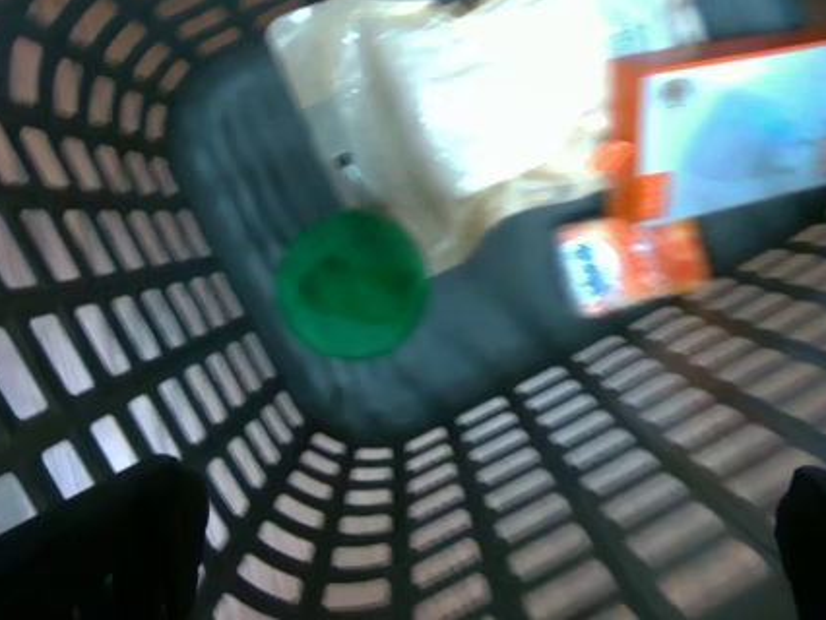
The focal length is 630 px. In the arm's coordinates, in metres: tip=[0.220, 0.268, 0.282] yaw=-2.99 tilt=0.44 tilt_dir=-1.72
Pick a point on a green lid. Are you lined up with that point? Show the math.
Green lid: at (349, 281)
Going straight down, the gripper lands at: (420, 316)
Error right in the picture ~ -0.034 m
Error up in the picture ~ 0.023 m
Picture right, in the arm's axes = (cos(yaw), sin(yaw)) = (cos(-2.99), sin(-2.99)) = (-0.989, -0.151)
Picture up, in the arm's axes = (-sin(yaw), cos(yaw)) = (0.151, -0.989)
Move = error right * picture right + error up * picture up = -0.034 * (-0.989, -0.151) + 0.023 * (0.151, -0.989) = (0.037, -0.018) m
Target = tip + move = (0.220, 0.268) + (0.037, -0.018) = (0.257, 0.250) m
Distance to move = sqrt(0.037**2 + (-0.018)**2) = 0.041 m
Lined up (within 0.02 m)? 0.041 >= 0.02, so no
